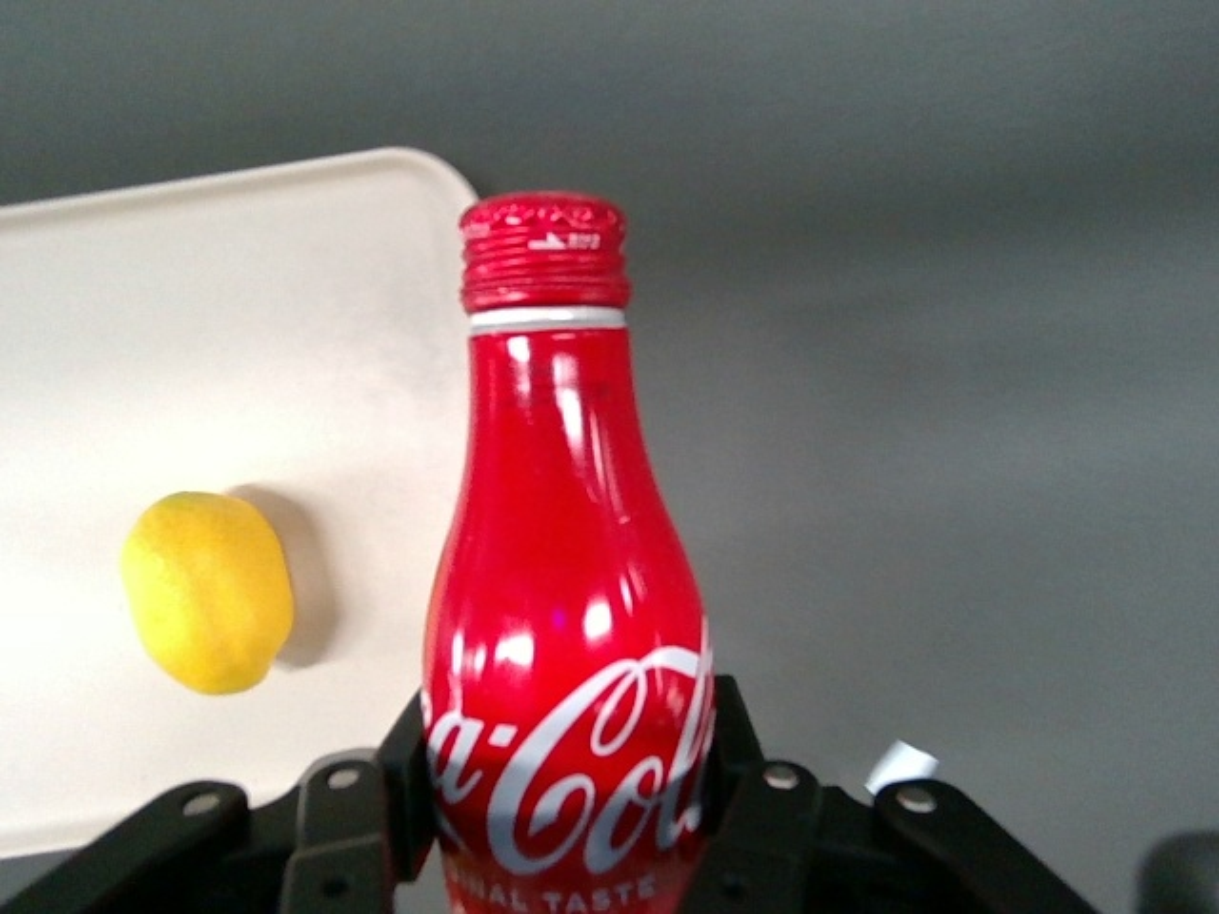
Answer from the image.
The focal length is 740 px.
Work out how far the yellow lemon is from the camera's viewpoint. (in mm) Tell me briefly.
Maybe 265 millimetres.

how long is the thing, the yellow lemon
(in mm) Tell me briefly.
Around 79 millimetres long.

Give the 3D distance separating the bottle seen at 568,703 and the yellow lemon seen at 204,570. (in mm) Tell me briefly.
Roughly 216 millimetres.

